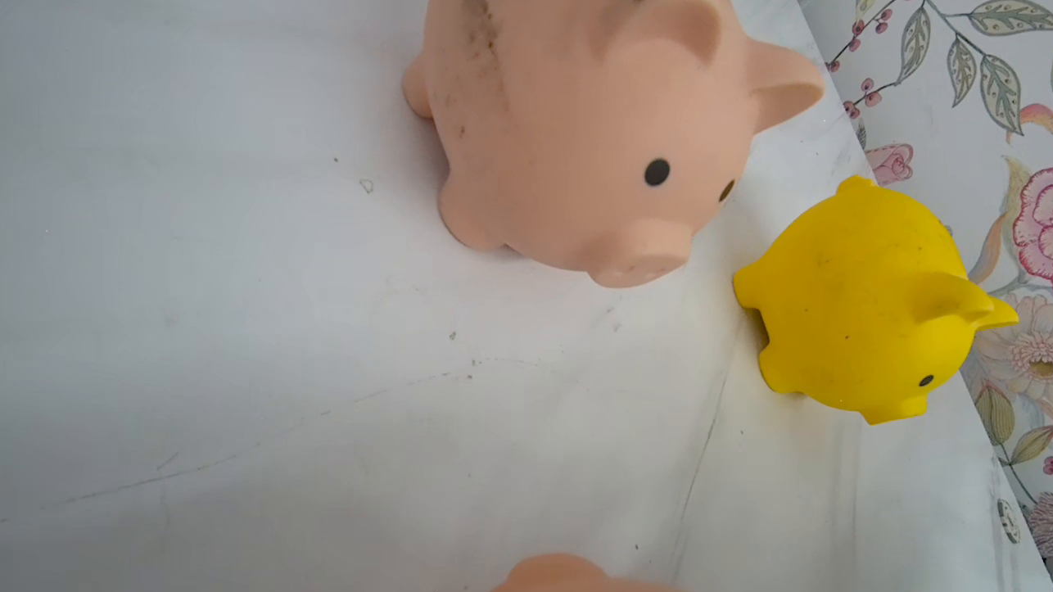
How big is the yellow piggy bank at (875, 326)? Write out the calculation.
True span ≈ 10.4 cm
Edge pixels: (787, 229), (931, 389)
Span in the image = √((931 - 787)² + (389 - 229)²) = 215 px
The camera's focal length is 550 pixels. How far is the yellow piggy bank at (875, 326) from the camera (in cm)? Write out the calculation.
Depth = focal length × true span / span in the image = 550 × 10.4 / 215 = 26.6 cm
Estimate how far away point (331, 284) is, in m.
0.16
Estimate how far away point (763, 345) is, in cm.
32.1
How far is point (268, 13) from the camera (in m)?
0.17
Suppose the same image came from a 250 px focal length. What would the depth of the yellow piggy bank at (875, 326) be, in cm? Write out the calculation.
Depth = focal length × true span / span in the image = 250 × 10.4 / 215 = 12.1 cm
